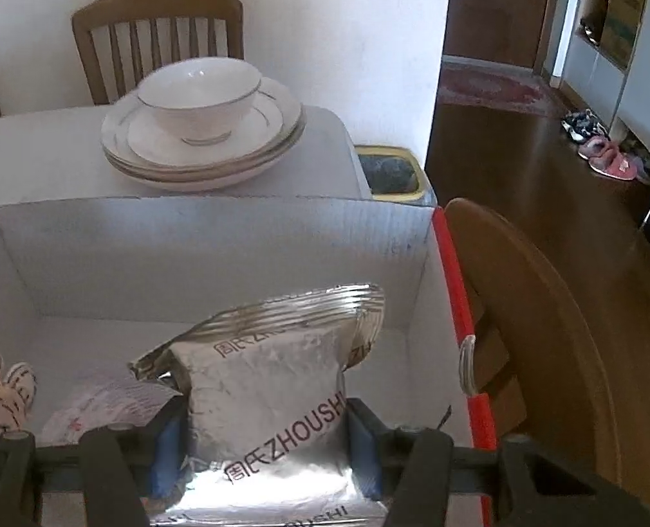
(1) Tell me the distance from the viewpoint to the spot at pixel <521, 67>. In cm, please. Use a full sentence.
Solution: The distance from the camera to the spot at pixel <521, 67> is 268.7cm.
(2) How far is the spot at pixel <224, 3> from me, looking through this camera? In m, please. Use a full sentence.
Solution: The spot at pixel <224, 3> has a depth from the camera of 0.936m.
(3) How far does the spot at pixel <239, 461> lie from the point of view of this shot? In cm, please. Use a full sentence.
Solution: The spot at pixel <239, 461> lies at roughly 11.7cm from the camera.
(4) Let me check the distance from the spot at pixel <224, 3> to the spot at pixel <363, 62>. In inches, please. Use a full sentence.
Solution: The distance of the spot at pixel <224, 3> from the spot at pixel <363, 62> is about 15.4in.
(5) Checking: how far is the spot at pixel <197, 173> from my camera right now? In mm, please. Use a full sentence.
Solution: From the lens, the spot at pixel <197, 173> is about 379mm away.
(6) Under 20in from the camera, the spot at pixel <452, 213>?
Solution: Yes.
